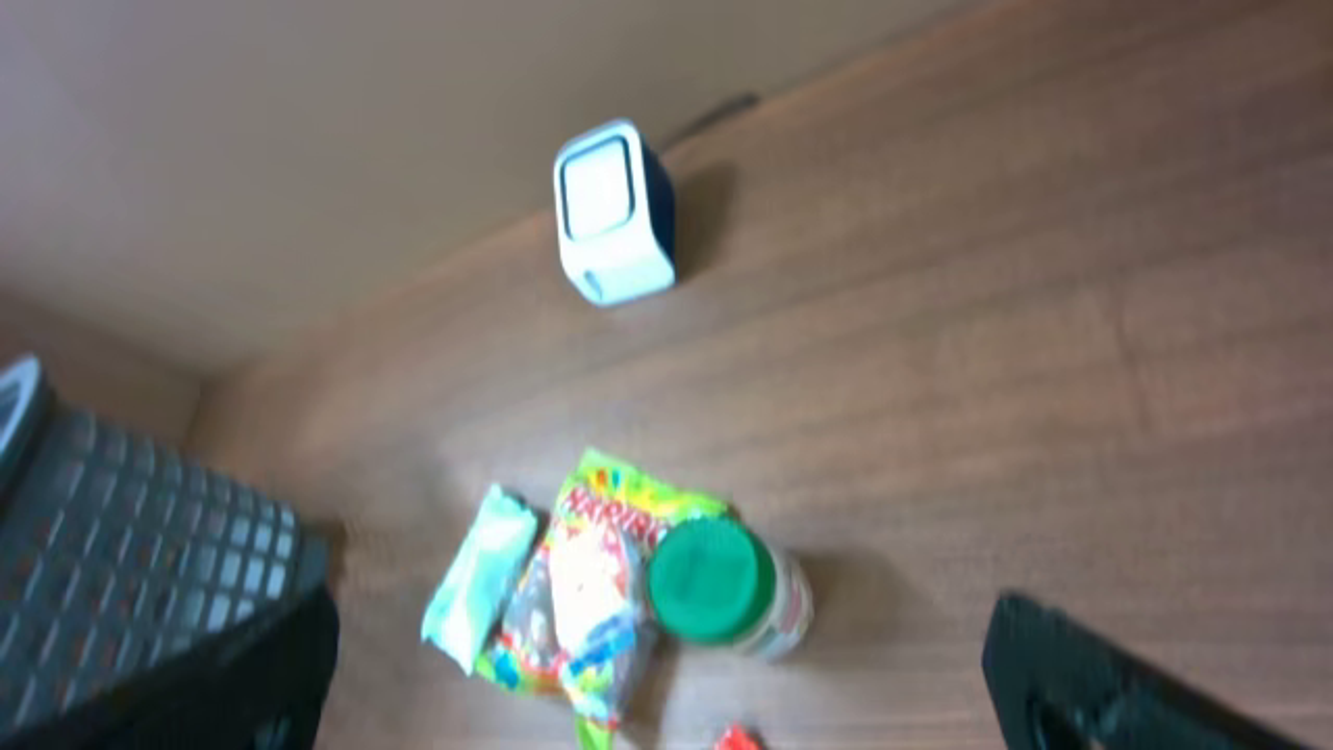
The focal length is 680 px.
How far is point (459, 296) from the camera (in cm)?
74.5
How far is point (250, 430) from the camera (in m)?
0.86
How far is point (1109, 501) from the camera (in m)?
0.34
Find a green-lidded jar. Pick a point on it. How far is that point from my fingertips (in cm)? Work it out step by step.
Where the fingertips would meet: pixel (659, 620), depth ≈ 9.5 cm
Green-lidded jar: pixel (730, 590), depth ≈ 33.7 cm
Forward = object depth − fingertip depth = 33.7 − 9.5 = 24.2 cm
Right of the fingertips ≈ 3.5 cm
Down from the fingertips ≈ 7.4 cm
Straight-line distance = √(forward² + right² + down²) = √(24.2² + 3.5² + 7.4²) = 25.5 cm
